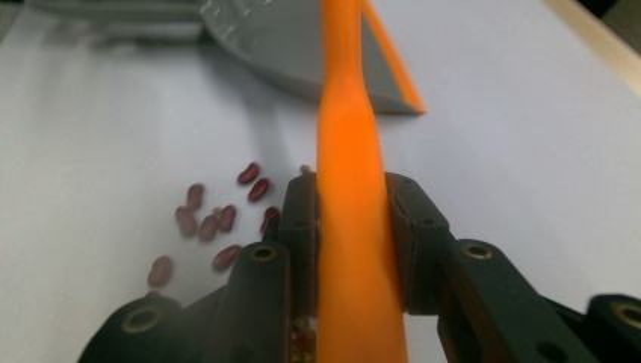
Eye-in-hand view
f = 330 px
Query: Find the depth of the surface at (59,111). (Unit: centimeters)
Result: 20.1 cm or so.
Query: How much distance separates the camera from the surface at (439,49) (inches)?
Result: About 11.4 in from the camera.
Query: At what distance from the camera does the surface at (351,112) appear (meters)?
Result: Maybe 0.092 m.
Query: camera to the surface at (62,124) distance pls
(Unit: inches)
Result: Its depth is about 7.7 in.
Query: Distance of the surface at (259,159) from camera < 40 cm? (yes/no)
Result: yes
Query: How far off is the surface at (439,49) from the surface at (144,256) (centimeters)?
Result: Looks like 27.8 cm.
